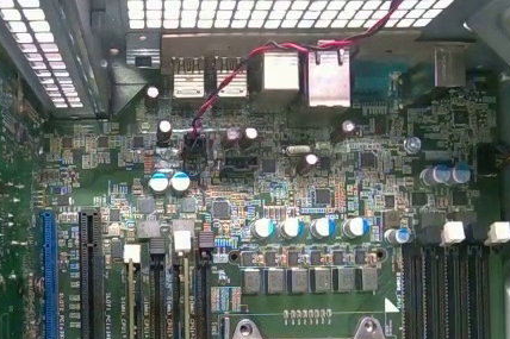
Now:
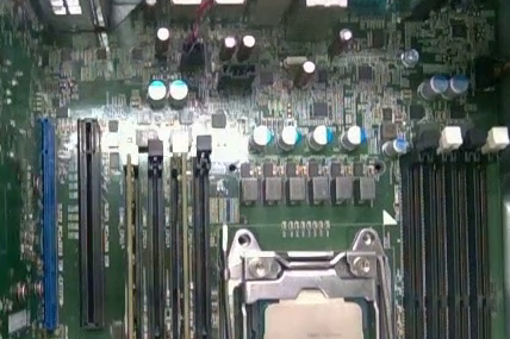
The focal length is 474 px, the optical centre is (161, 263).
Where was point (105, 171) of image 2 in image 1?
[106, 260]
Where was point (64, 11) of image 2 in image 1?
[65, 104]
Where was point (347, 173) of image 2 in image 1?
[349, 261]
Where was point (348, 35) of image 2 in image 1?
[350, 126]
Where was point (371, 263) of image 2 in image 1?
out of view
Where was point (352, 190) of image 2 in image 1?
[354, 280]
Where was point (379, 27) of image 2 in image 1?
[381, 114]
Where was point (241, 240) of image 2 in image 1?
[243, 329]
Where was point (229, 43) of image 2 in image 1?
[231, 136]
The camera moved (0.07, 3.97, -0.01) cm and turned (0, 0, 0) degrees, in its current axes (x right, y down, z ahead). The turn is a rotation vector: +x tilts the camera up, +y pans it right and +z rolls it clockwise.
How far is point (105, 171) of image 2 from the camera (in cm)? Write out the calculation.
Same point in image 1: (106, 260)
Lens distortion: small
With the camera's turn undone = (106, 260) rotated by (0, 0, 0) degrees = (106, 260)
Shift in y = 260 - 171 = 89 px
Pixels from centre = 260 - 263 = -3 px
Depth = (focal length * move down - pixels from centre * move ahead) / shift = (474 * 3.97 - (-3) * (-0.01)) / 89 = (1881.78 - 0.03) / 89 = 1881.75 / 89 = 21.1 cm
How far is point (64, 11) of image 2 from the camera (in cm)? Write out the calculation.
Same point in image 1: (65, 104)
Lens distortion: small
With the camera's turn undone = (65, 104) rotated by (0, 0, 0) degrees = (65, 104)
Shift in y = 104 - 11 = 93 px
Pixels from centre = 104 - 263 = -159 px
Depth = (focal length * move down - pixels from centre * move ahead) / shift = (474 * 3.97 - (-159) * (-0.01)) / 93 = (1881.78 - 1.59) / 93 = 1880.19 / 93 = 20.2 cm
